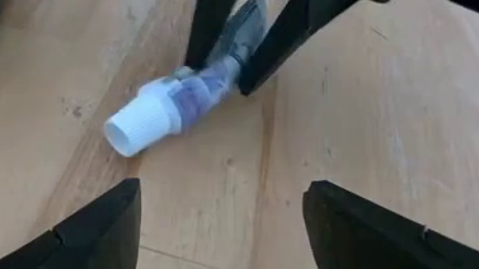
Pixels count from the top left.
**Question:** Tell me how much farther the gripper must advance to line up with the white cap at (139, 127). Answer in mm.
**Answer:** roughly 31 mm

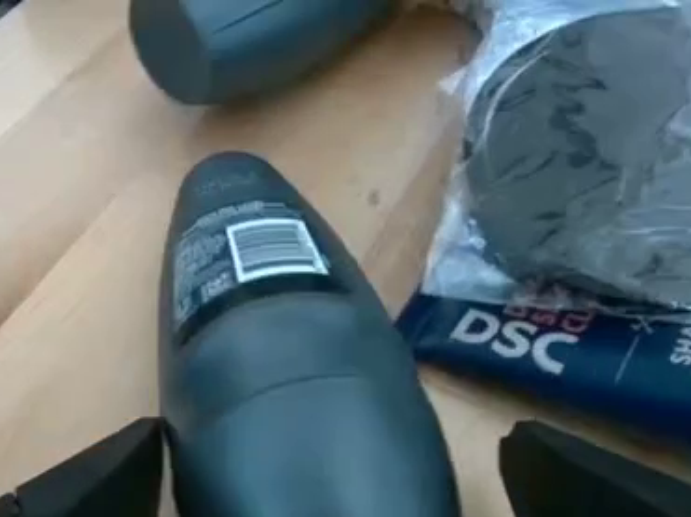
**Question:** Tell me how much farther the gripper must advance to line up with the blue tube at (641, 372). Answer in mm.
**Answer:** roughly 5 mm

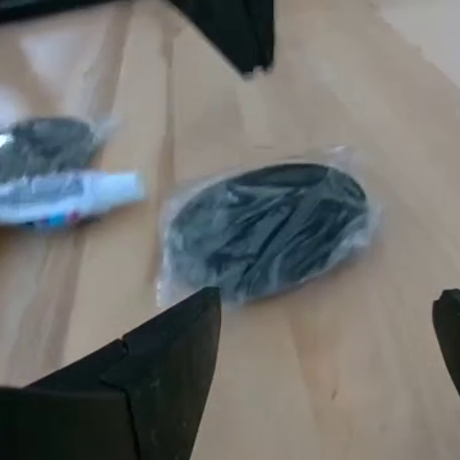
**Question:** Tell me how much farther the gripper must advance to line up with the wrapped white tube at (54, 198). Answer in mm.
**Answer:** roughly 107 mm

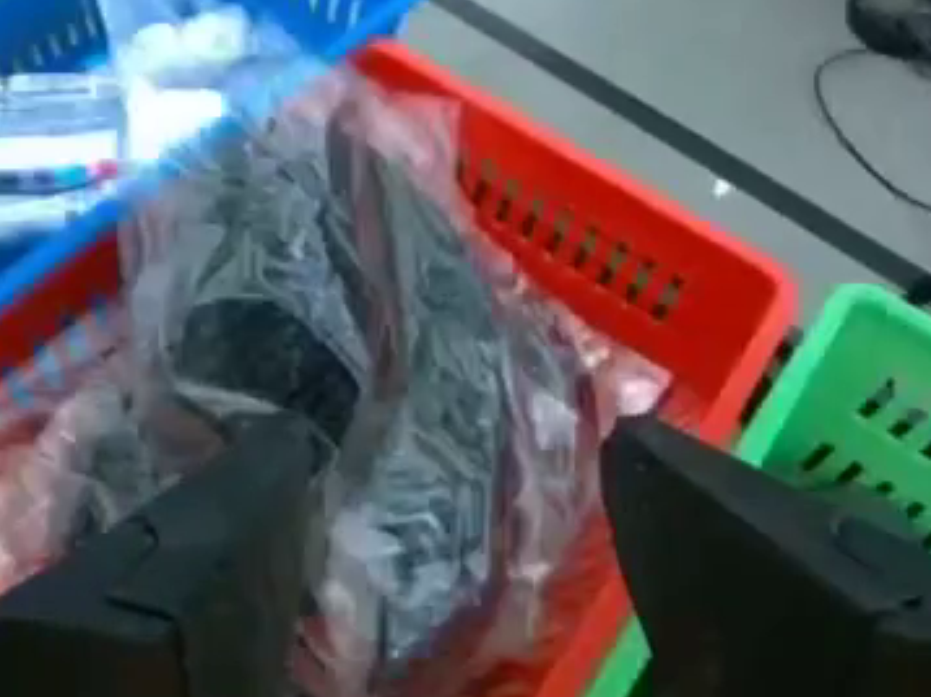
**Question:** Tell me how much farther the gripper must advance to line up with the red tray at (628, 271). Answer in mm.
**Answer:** roughly 75 mm

